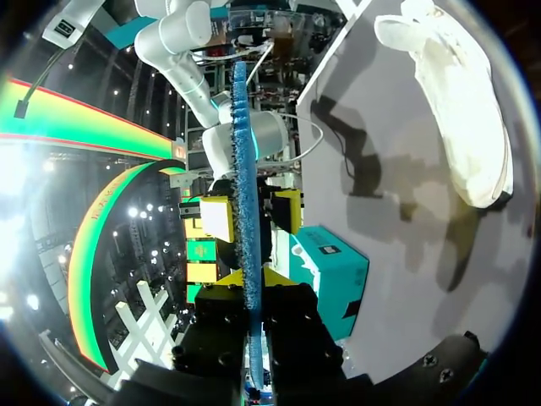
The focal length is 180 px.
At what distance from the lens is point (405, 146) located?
237 mm

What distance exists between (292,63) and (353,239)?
2.831m

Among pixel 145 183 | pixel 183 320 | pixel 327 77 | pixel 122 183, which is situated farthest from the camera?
pixel 183 320

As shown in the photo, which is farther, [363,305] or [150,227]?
[150,227]

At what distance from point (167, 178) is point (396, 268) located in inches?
272.63

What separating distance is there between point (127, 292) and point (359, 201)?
589.0 centimetres

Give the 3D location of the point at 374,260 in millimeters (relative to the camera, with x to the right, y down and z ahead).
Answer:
(262, 137, 352)

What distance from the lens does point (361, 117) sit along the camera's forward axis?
1.180 ft

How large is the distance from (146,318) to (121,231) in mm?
2679

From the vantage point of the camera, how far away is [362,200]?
0.409 meters

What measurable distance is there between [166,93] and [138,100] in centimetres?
143.3

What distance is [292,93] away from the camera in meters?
2.413

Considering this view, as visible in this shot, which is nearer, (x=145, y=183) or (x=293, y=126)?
(x=293, y=126)

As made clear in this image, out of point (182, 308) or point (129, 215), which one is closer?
point (129, 215)

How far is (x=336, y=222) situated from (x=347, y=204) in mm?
97

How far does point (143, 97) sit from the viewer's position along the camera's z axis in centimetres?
401.1

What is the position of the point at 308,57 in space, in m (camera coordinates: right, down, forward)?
(0.677, -2.269, 2.068)

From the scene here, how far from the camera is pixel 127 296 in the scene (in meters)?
3.500

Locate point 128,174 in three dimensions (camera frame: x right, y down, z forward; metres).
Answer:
(-3.779, -0.776, 3.881)

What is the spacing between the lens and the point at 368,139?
0.353 metres

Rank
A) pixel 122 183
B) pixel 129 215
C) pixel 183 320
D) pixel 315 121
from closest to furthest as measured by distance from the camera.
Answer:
pixel 315 121 → pixel 122 183 → pixel 129 215 → pixel 183 320

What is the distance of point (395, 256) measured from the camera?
0.921 feet

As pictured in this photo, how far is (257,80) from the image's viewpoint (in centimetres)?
218.1
